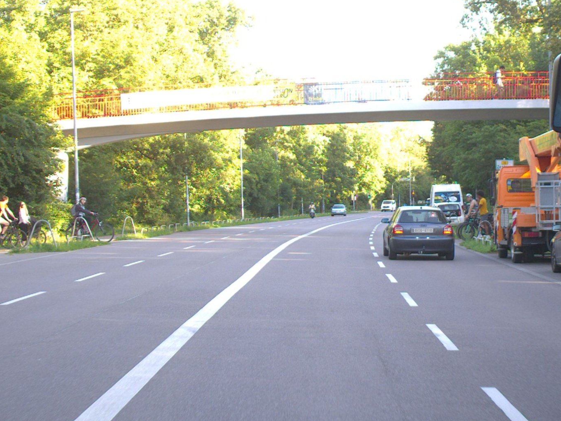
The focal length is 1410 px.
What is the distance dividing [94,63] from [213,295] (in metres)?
53.2

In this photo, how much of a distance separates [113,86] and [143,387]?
62460mm

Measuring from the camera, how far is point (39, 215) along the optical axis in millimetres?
52364

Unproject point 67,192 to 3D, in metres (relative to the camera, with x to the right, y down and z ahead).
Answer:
(-9.16, -0.75, 60.81)

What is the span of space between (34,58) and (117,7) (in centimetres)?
786

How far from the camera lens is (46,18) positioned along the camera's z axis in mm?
75836

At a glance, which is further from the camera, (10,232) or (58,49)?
(58,49)

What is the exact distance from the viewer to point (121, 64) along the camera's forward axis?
7419 cm

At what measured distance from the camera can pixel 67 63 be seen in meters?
73.9

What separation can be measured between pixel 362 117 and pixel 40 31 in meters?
20.6

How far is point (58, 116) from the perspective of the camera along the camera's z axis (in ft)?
194

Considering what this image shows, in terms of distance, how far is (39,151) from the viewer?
2246 inches

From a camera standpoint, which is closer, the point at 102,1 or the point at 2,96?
the point at 2,96

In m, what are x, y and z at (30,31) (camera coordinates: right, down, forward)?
(-12.93, -9.22, 73.11)

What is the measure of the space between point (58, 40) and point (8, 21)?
16.6ft

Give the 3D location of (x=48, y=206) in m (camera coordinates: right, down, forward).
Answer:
(-9.52, -0.17, 57.95)

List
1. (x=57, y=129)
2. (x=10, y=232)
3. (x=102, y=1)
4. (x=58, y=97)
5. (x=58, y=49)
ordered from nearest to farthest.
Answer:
(x=10, y=232) → (x=57, y=129) → (x=58, y=97) → (x=58, y=49) → (x=102, y=1)

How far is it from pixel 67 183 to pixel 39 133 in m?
2.55

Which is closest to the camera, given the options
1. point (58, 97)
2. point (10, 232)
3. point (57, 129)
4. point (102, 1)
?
point (10, 232)

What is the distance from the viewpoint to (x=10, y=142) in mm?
56694

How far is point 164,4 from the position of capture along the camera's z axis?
79.2 meters

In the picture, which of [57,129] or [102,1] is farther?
[102,1]

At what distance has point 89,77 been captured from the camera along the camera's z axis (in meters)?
71.8
